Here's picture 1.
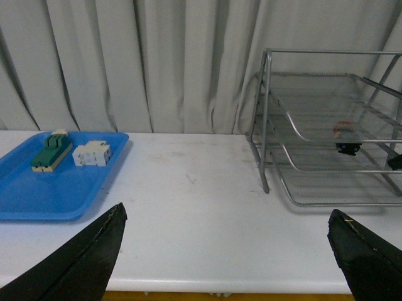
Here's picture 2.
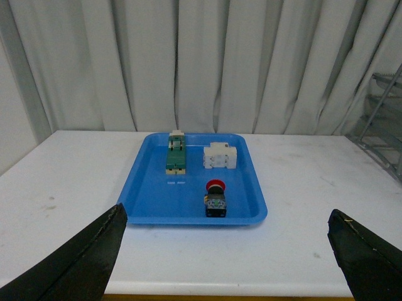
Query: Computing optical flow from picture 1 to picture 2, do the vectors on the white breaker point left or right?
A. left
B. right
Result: B
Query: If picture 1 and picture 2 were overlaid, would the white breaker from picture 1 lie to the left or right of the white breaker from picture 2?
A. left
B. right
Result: A
